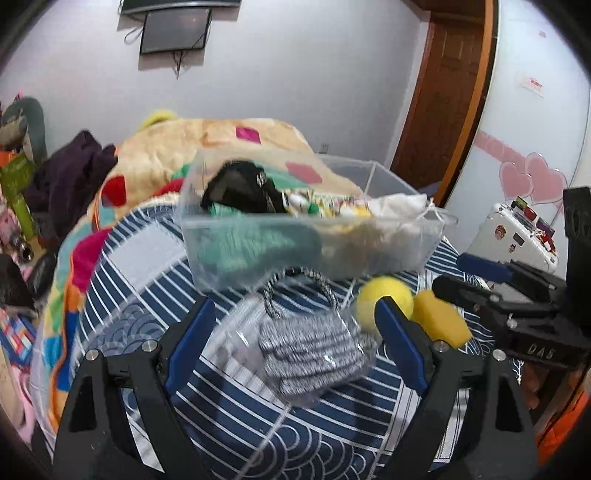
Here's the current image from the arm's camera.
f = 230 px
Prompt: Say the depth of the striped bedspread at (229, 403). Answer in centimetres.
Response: 11.4

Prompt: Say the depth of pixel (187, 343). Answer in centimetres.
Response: 7.3

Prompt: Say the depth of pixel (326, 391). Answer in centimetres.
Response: 13.1

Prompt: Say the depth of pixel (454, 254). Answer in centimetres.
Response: 27.5

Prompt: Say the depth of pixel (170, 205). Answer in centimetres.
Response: 26.7

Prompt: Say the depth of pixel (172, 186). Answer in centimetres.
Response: 40.1

